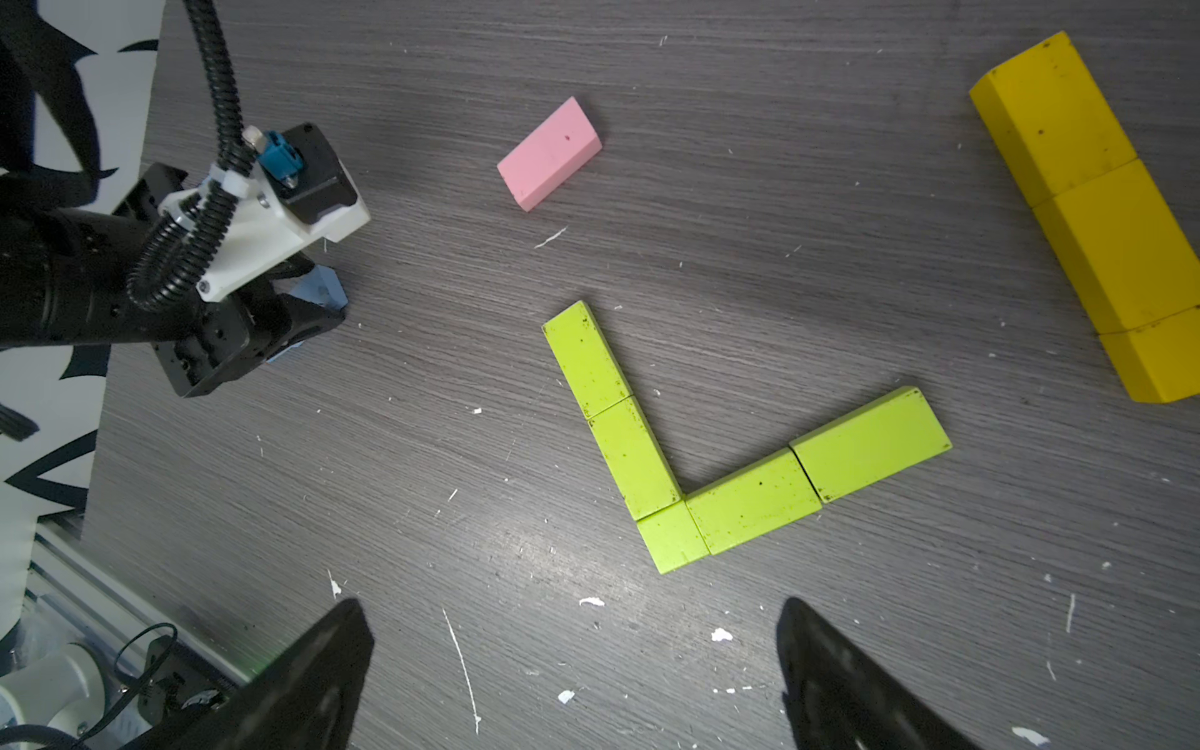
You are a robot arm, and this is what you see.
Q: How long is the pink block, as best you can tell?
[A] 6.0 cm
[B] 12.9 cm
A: A
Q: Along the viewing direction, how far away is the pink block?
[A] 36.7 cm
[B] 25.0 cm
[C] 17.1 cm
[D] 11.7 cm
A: B
